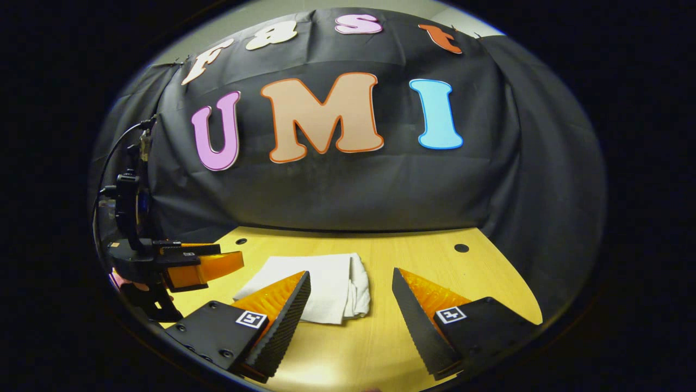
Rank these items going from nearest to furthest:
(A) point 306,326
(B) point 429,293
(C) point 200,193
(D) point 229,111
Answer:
(B) point 429,293, (A) point 306,326, (D) point 229,111, (C) point 200,193

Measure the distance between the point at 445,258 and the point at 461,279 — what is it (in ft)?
0.375

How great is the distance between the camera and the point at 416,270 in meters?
0.455

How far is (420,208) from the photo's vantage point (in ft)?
1.956

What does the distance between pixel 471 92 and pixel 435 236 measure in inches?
25.92

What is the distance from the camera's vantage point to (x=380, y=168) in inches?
22.24

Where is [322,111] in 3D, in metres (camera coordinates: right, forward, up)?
(-0.083, 0.484, 0.318)

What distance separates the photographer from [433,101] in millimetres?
451

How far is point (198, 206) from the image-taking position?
2.178ft

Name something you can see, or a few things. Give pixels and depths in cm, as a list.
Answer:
- wooden table [435, 273]: 42.7 cm
- trousers [315, 288]: 38.3 cm

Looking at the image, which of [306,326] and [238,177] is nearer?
[306,326]

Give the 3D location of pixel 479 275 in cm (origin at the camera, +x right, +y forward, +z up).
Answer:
(38.1, 35.5, -24.8)

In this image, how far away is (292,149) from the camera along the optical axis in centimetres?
53.5

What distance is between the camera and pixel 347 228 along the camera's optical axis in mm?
695

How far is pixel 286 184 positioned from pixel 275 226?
0.987ft

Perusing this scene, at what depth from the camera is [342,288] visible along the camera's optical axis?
0.372m

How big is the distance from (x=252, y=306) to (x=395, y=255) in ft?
1.754

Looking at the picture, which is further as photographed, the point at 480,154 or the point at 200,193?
the point at 200,193
